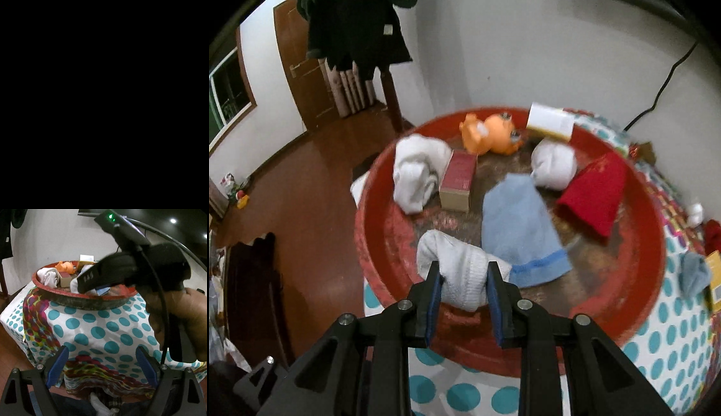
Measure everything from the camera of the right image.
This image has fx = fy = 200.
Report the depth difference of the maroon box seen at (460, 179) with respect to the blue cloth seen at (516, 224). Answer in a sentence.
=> Measured from the camera, the maroon box seen at (460, 179) sits behind the blue cloth seen at (516, 224) by 3.6 cm.
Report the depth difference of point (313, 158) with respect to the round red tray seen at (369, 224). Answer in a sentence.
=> Measured from the camera, point (313, 158) sits behind the round red tray seen at (369, 224) by 130.3 cm.
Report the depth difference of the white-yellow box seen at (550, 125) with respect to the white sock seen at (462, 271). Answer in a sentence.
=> Measured from the camera, the white-yellow box seen at (550, 125) sits behind the white sock seen at (462, 271) by 6.8 cm.
